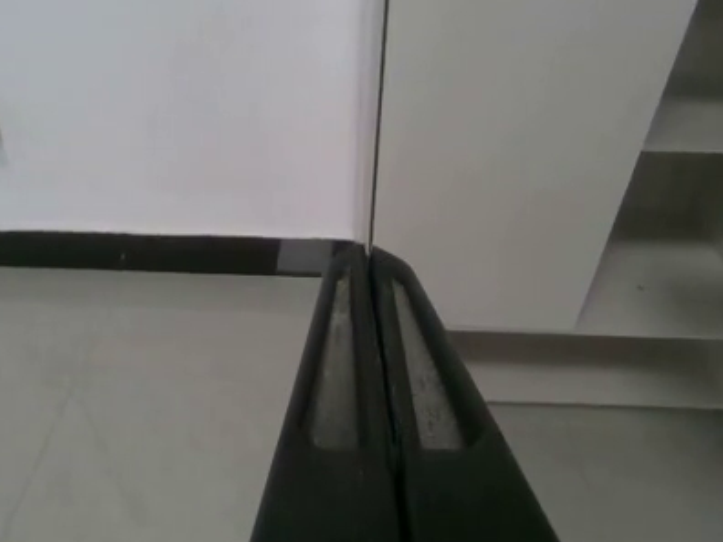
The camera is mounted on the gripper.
Which one is more distant from the lens: the spot at x=718, y=479 or the spot at x=79, y=188? Return JSON.

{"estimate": "spot at x=79, y=188"}

What's the depth to the spot at x=68, y=320? Answer in mm. Return JSON.

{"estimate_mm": 935}

Which one is more distant from the lens: the spot at x=709, y=176 or the spot at x=473, y=247? Return JSON.

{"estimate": "spot at x=709, y=176"}

Give the depth of the spot at x=269, y=223 relative to the camera. Answer in mm. Return JSON.

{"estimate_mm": 1003}

Between the spot at x=269, y=223 and the spot at x=473, y=247, how far is it? Answer in mm. Return JSON.

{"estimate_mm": 424}

What depth does the camera see the spot at x=165, y=185 at? Answer in mm. Return JSON.

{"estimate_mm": 956}

